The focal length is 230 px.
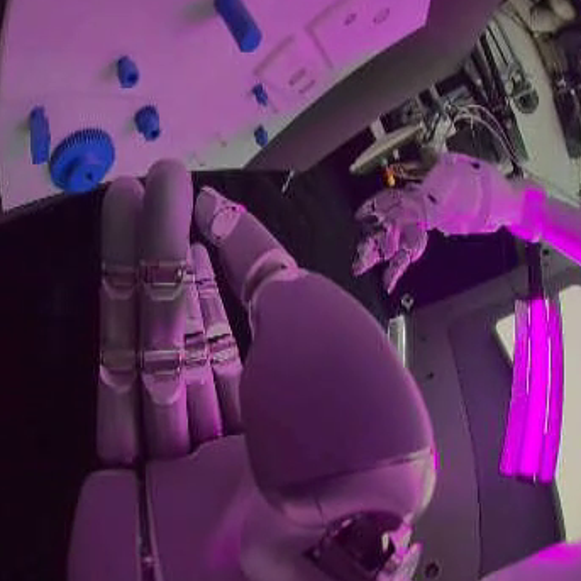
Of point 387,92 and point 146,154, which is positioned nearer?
point 146,154

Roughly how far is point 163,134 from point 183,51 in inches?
3.83

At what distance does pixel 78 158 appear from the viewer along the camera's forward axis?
120 mm

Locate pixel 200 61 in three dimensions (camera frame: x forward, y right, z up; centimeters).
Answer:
(13.8, -6.6, 14.8)

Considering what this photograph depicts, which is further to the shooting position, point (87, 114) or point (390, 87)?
point (390, 87)

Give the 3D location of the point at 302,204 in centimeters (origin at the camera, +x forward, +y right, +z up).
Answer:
(163.7, 9.3, 50.9)

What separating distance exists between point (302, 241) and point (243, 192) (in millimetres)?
530

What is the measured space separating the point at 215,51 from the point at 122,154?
0.126 meters

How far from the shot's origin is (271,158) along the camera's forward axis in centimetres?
48.0

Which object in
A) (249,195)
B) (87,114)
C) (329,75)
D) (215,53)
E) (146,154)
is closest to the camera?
(87,114)

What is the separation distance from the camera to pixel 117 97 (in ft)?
0.365

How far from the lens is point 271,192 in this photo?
1272 mm

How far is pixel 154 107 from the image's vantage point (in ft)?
0.499

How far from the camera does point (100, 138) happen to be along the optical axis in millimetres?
130

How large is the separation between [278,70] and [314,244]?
1405 mm

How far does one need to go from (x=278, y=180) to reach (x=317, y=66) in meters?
1.233

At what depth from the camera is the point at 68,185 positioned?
124 mm

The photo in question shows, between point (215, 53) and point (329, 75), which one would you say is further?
point (329, 75)

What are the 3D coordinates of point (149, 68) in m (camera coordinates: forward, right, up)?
(0.110, -0.093, 0.126)

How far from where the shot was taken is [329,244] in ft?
6.185

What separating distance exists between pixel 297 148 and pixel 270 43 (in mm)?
361

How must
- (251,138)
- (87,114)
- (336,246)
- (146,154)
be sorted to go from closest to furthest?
(87,114), (146,154), (251,138), (336,246)

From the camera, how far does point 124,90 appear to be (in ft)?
0.361
